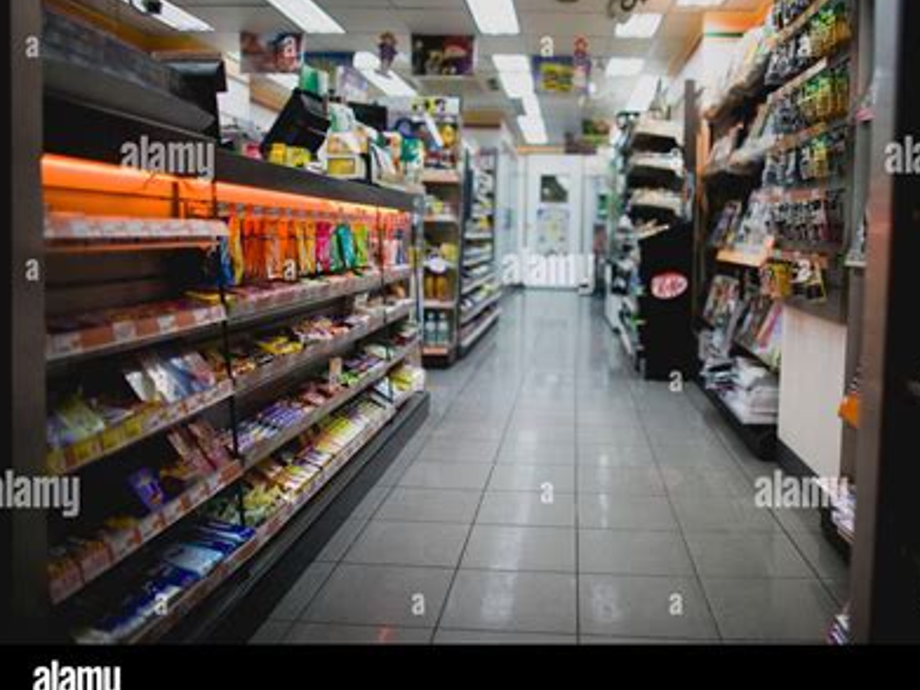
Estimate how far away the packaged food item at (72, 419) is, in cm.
175.2
